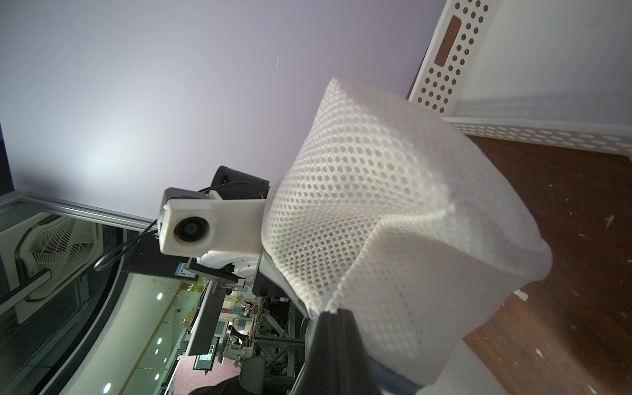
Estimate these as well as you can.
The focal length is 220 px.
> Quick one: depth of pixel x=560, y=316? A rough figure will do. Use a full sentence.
Along the camera's viewing axis, pixel x=560, y=316 is 20 cm out.
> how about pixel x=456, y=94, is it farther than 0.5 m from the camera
No
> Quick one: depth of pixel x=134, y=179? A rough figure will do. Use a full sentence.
The distance from the camera to pixel x=134, y=179 is 68 cm.
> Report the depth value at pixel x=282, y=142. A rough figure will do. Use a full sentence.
Pixel x=282, y=142 sits 66 cm from the camera.
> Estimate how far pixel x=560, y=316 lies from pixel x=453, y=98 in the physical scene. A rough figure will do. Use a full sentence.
Measured in 3D, the distance from pixel x=453, y=98 to pixel x=560, y=316 is 31 cm.
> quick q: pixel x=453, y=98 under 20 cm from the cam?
No
